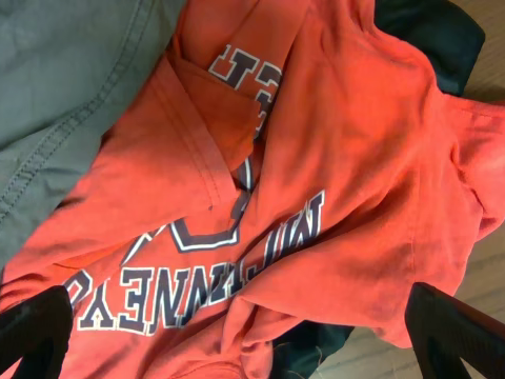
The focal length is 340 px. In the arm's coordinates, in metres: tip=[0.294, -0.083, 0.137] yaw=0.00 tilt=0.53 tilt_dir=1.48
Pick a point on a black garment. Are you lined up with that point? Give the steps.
Black garment: at (431, 24)
Where the gripper would land: (226, 258)
Offset right in the image ≈ 0.146 m
Offset up in the image ≈ 0.168 m
Image right, in the arm's axes = (cos(yaw), sin(yaw)) = (cos(0.00), sin(0.00)) = (1.000, 0.000)
Image up, in the arm's axes = (-sin(yaw), cos(yaw)) = (0.000, 1.000)
Move = offset right × image right + offset up × image up = 0.146 × (1.000, 0.000) + 0.168 × (0.000, 1.000) = (0.146, 0.168) m
New position = tip + move = (0.294, -0.083) + (0.146, 0.168) = (0.440, 0.085) m
Length of the move = √(0.146² + 0.168²) = 0.223 m
Lined up (within 0.02 m)? 0.223 ≥ 0.02, so no
